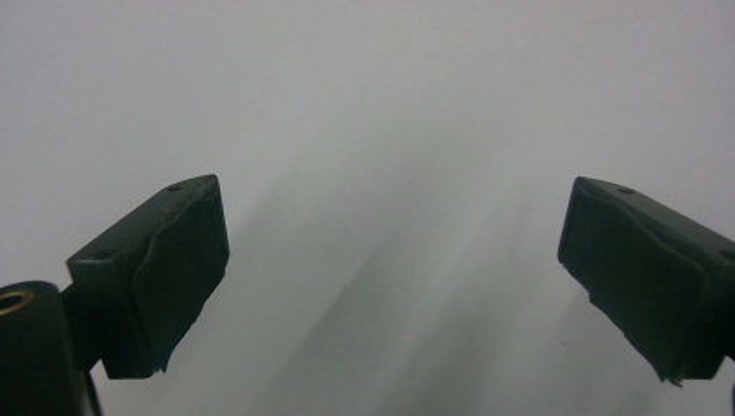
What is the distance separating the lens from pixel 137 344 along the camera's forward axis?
65 millimetres

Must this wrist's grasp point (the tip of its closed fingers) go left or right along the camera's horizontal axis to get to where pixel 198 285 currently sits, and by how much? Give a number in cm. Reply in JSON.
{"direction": "left", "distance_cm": 4.7}

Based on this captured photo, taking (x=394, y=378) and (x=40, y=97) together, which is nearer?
(x=394, y=378)

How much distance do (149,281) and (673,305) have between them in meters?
0.093

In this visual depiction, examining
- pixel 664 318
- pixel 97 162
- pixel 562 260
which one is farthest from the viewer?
pixel 97 162

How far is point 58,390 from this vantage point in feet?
0.157

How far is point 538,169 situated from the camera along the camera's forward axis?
13.9 cm

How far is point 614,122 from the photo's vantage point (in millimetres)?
142

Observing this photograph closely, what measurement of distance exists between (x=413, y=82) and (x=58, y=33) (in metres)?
0.203

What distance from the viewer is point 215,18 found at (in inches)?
7.71

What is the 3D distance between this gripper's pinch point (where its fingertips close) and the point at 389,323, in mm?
39

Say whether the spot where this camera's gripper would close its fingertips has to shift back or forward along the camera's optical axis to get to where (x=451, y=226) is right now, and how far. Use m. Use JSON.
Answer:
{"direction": "forward", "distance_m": 0.024}

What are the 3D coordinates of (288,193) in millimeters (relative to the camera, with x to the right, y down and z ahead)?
(-31, -6, 149)

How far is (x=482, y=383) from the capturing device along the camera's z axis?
11.5cm

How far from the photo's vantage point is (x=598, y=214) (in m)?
0.082

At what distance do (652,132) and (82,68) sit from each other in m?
0.265

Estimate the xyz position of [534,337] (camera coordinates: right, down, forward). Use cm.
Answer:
(5.3, 4.0, 11.8)

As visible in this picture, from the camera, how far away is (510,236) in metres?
0.131

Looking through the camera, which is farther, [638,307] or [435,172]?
[435,172]

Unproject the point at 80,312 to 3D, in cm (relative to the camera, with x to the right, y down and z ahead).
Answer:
(-4.8, 1.7, 6.2)

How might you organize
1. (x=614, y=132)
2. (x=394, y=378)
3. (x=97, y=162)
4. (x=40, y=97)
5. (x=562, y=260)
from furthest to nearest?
(x=40, y=97) → (x=97, y=162) → (x=614, y=132) → (x=394, y=378) → (x=562, y=260)

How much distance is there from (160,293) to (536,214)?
118 mm

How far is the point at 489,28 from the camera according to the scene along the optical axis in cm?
16.8

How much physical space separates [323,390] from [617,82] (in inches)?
6.31

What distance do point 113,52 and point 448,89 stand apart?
175mm

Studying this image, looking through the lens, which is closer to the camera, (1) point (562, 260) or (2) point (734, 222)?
(1) point (562, 260)

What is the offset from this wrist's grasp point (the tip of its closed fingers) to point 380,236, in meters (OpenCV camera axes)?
(-0.005, 0.008, 0.026)
